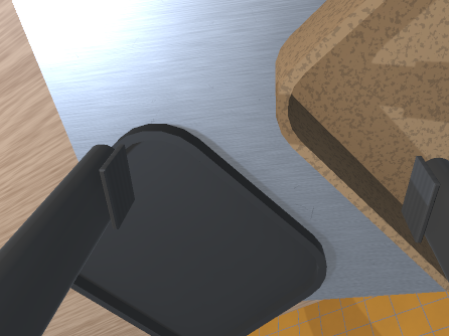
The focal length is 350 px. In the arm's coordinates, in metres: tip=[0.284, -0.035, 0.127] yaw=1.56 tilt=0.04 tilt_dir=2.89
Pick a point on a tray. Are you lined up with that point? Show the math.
Tray: at (197, 248)
Where the gripper would land: (269, 75)
Gap right in the image ≈ -0.054 m
Gap up in the image ≈ -0.149 m
Image right, in the arm's axes = (cos(yaw), sin(yaw)) = (cos(1.56), sin(1.56)) = (0.011, 1.000)
Image up, in the arm's axes = (-sin(yaw), cos(yaw)) = (-1.000, 0.011)
Move = gap right * image right + gap up * image up = -0.054 * (0.011, 1.000) + (-0.149) * (-1.000, 0.011) = (0.148, -0.056) m
Target = tip + move = (0.284, -0.035) + (0.148, -0.056) = (0.432, -0.091) m
Distance to move = sqrt(0.148^2 + (-0.056)^2) = 0.158 m
Lined up (within 0.02 m)? 0.158 >= 0.02, so no
